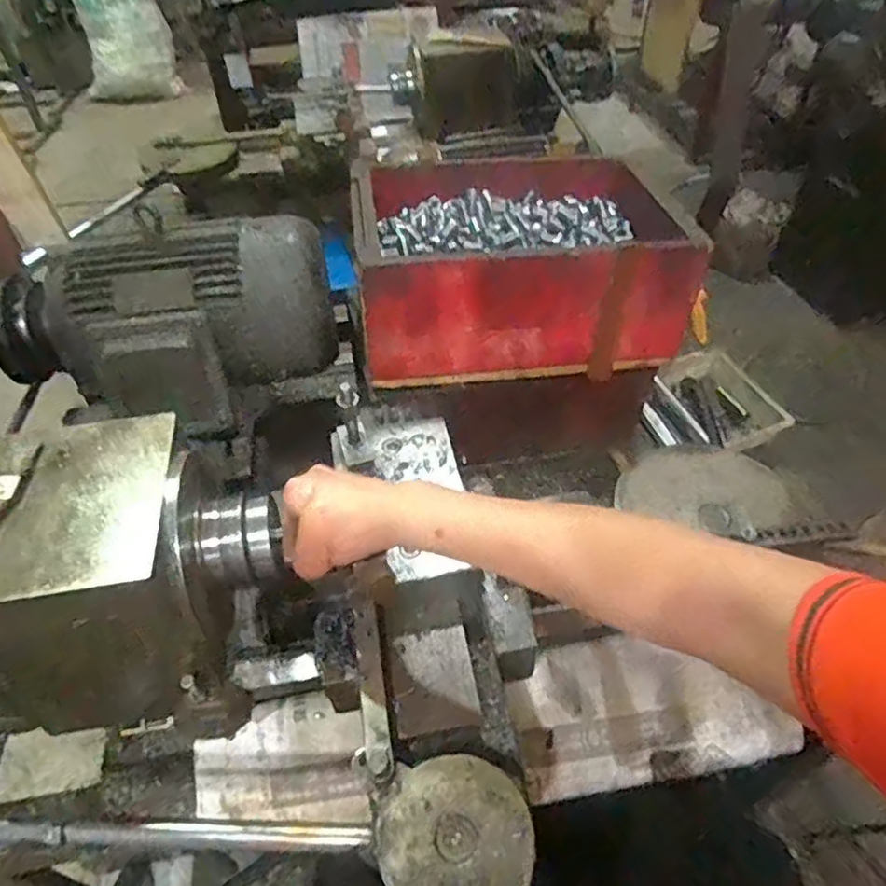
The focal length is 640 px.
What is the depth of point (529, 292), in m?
0.679
